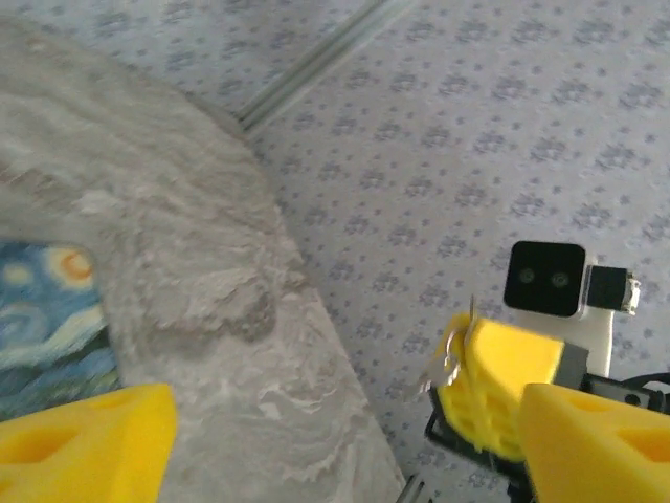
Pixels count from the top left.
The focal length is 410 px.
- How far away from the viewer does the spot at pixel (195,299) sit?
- ~46.6 cm
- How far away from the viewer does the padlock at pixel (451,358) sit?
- ~16.0 cm
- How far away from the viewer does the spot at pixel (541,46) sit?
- ~61.8 cm
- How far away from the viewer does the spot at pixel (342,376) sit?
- ~64.2 cm
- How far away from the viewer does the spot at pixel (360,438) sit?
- ~59.6 cm
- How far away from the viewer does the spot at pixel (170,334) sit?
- ~41.3 cm
